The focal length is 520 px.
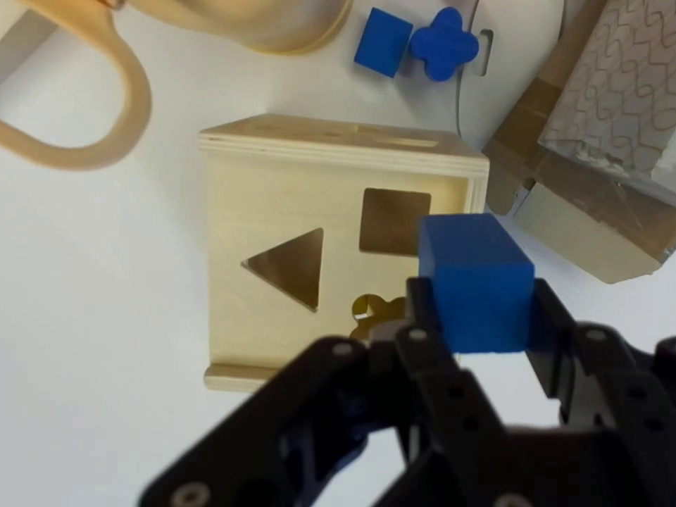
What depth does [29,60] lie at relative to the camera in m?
0.376

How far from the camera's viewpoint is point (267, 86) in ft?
1.224

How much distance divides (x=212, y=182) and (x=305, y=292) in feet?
0.250

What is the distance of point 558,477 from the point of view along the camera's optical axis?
8.2 cm

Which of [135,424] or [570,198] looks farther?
[135,424]

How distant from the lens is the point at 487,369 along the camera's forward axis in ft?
1.422

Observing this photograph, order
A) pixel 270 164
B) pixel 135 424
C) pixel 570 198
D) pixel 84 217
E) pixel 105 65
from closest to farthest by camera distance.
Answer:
1. pixel 270 164
2. pixel 570 198
3. pixel 105 65
4. pixel 84 217
5. pixel 135 424

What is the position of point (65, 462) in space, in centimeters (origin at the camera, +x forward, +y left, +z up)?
(49.4, 24.8, -19.1)

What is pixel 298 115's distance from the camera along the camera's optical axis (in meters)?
0.379

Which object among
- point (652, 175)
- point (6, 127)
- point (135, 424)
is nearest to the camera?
point (6, 127)

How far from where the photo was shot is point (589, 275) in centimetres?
40.1

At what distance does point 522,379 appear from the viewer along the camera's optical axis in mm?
433

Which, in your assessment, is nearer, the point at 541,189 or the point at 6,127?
the point at 6,127

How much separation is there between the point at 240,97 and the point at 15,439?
0.371 metres

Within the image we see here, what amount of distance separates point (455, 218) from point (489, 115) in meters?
0.204

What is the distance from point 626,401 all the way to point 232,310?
0.227 m

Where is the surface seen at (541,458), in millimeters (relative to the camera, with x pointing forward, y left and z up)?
(86, -35, -35)

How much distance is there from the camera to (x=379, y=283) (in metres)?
0.279

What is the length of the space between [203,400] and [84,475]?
14.3 centimetres

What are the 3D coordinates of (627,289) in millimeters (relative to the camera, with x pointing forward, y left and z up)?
(402, -235, -29)

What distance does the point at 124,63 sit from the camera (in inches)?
5.95

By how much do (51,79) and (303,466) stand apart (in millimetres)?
376

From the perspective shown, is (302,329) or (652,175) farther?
(302,329)
